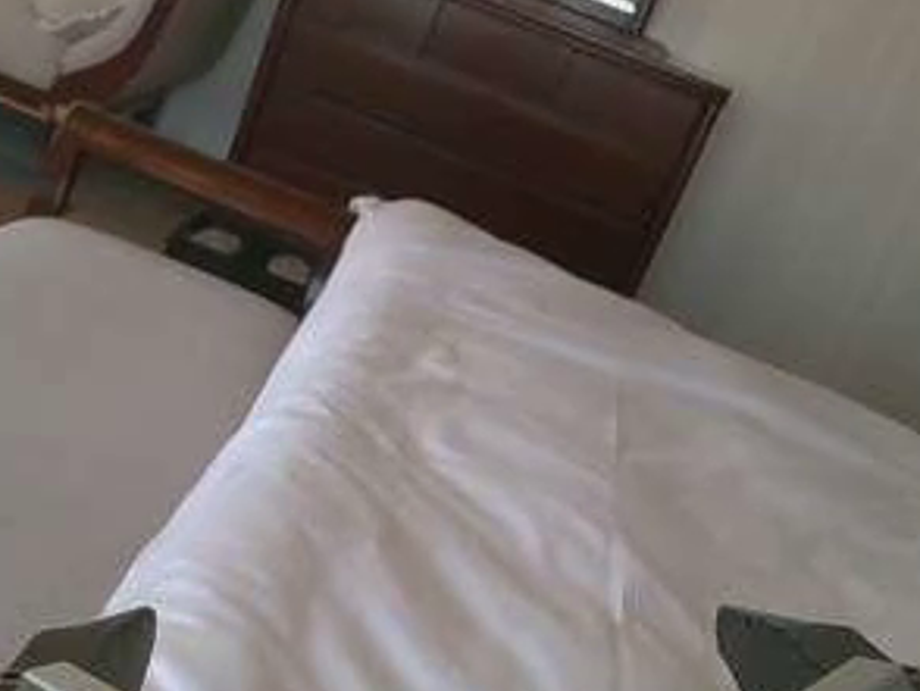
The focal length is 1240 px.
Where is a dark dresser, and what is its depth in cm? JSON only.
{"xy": [411, 82], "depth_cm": 320.8}
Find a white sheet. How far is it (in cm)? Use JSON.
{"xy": [486, 504], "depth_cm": 101.8}
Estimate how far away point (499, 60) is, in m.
3.16
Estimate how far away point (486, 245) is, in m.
1.74
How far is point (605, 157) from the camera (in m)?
3.20
